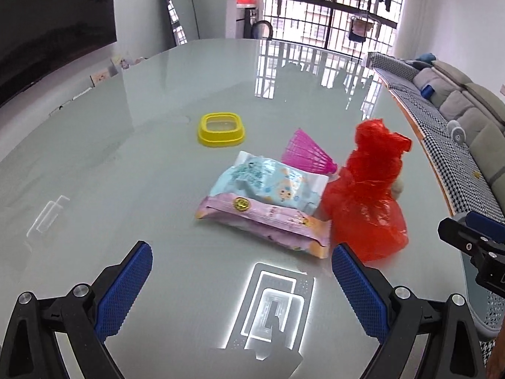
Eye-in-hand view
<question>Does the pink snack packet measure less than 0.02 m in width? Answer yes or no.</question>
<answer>No</answer>
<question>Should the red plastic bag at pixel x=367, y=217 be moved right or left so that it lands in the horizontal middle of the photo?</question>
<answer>Left</answer>
